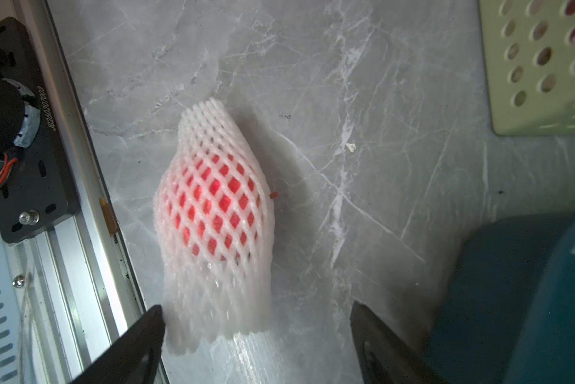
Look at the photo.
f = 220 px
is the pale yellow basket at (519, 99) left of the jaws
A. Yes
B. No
B.
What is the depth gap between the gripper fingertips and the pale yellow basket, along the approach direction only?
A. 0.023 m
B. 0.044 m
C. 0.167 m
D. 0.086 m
D.
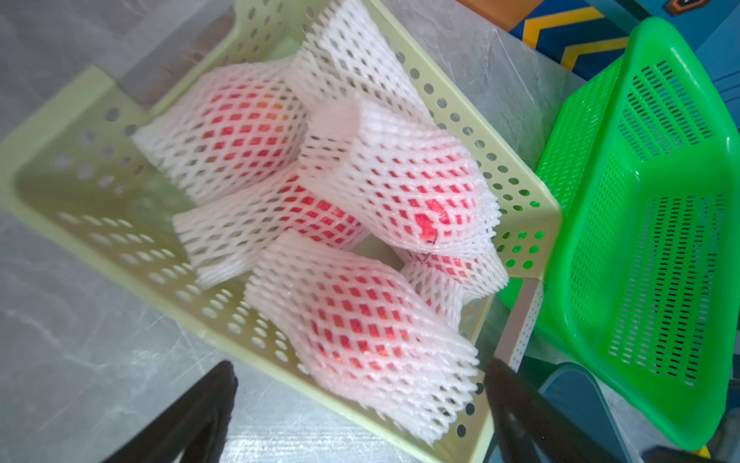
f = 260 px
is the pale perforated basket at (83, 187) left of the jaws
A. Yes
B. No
A.
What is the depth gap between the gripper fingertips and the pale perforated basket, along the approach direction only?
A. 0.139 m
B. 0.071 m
B.
